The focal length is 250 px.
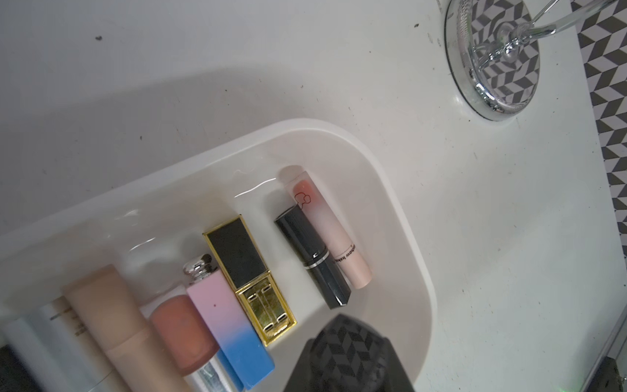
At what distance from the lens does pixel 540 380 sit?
0.296 m

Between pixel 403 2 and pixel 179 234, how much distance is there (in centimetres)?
28.1

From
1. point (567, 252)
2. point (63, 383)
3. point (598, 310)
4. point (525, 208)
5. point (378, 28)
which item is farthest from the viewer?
point (598, 310)

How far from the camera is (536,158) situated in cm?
31.5

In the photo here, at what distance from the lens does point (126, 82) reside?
0.538 feet

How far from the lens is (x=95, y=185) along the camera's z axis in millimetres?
155

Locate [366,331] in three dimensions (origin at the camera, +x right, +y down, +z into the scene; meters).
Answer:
(0.017, 0.041, 0.076)

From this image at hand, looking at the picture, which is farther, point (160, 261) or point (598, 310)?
point (598, 310)

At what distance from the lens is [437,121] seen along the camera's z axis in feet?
0.830

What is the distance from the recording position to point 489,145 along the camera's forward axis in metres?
0.281

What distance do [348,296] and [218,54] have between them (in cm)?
19.0

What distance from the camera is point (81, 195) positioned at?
0.501 ft

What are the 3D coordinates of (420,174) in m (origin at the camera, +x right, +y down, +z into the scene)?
(0.110, -0.020, 0.241)

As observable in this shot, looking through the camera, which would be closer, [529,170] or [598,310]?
[529,170]

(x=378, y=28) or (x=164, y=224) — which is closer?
(x=164, y=224)

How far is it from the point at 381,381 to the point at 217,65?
7.74 inches

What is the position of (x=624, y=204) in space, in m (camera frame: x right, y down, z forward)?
(0.581, 0.012, 0.404)

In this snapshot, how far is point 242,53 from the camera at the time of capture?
189 mm

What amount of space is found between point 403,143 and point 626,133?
19.24 inches

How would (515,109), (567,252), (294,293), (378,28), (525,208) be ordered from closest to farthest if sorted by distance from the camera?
1. (294,293)
2. (378,28)
3. (515,109)
4. (525,208)
5. (567,252)

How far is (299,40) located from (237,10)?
4.7 cm

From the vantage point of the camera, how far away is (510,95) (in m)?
0.266

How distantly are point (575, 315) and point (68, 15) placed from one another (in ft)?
2.067
